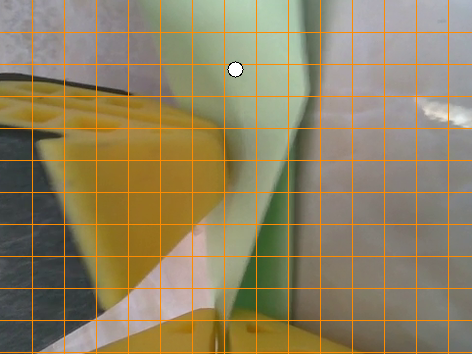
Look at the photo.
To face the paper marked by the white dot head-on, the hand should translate 0.003 m right and 0.056 m up.
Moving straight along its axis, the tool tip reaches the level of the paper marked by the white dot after 0.025 m.
